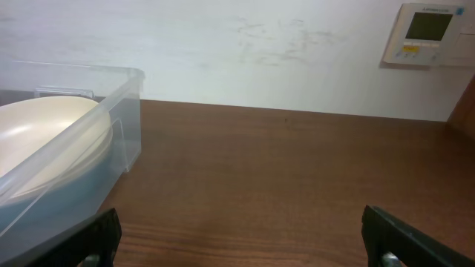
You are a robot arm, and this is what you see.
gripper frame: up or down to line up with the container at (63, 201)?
Down.

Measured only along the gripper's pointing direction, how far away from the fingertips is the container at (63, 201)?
11.4cm.

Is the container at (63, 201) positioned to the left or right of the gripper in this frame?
Left.

